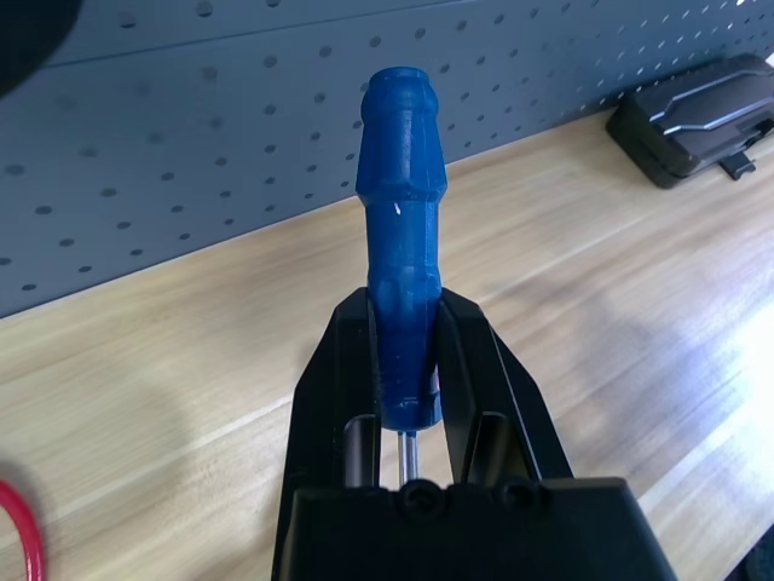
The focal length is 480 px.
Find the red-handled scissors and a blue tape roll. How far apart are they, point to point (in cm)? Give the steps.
Red-handled scissors: at (36, 545), depth ≈ 19.9 cm
Blue tape roll: at (402, 172), depth ≈ 11.8 cm
Offset in the image plane ≈ 20.2 cm
Depth offset = 19.9 - 11.8 = 8.1 cm
Distance = sqrt(offset in the image plane^2 + depth offset^2) = sqrt(20.2^2 + 8.1^2) = 21.8 cm
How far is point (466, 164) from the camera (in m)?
0.363
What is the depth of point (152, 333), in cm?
25.0
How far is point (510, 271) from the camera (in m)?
0.317
